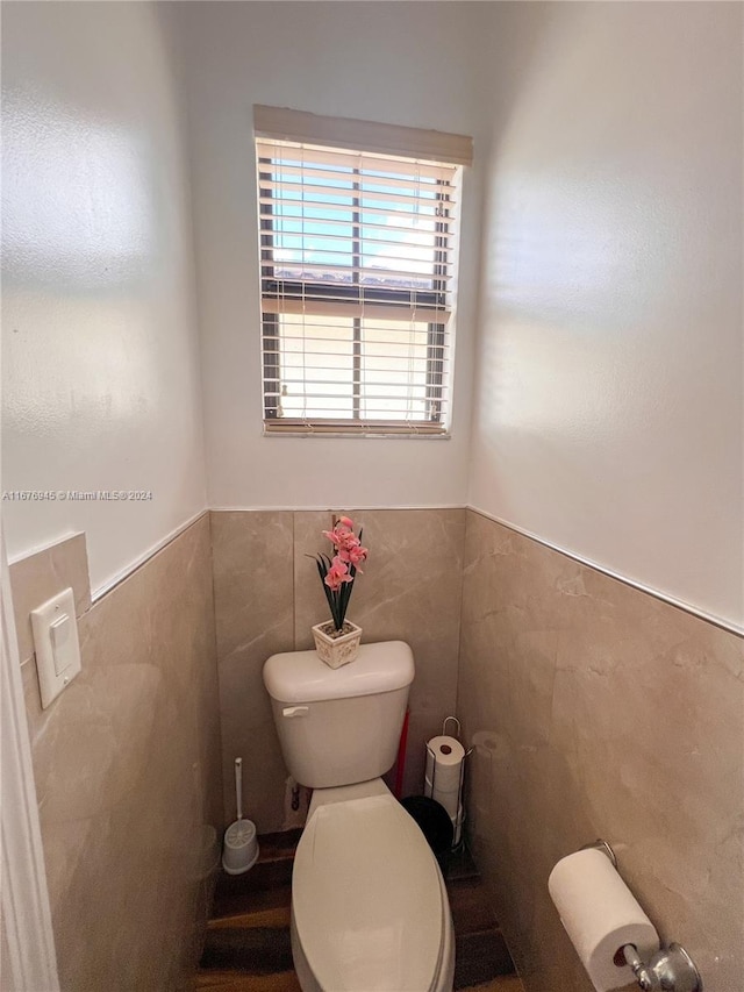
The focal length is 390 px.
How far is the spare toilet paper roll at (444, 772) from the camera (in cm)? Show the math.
Opposite edges: (453, 737), (449, 815)
Physical size across the line of sight ~ 26.2 cm
Size in pixels = sqrt((453 - 449)**2 + (815 - 737)**2) = 78 px
Depth = focal length * physical size / size in pixels = 390 * 26.2 / 78 = 131.0 cm
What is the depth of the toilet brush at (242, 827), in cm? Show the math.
Opposite edges: (240, 757), (231, 875)
Physical size across the line of sight ~ 40.2 cm
Size in pixels = sqrt((240 - 231)**2 + (875 - 757)**2) = 118 px
Depth = focal length * physical size / size in pixels = 390 * 40.2 / 118 = 132.9 cm
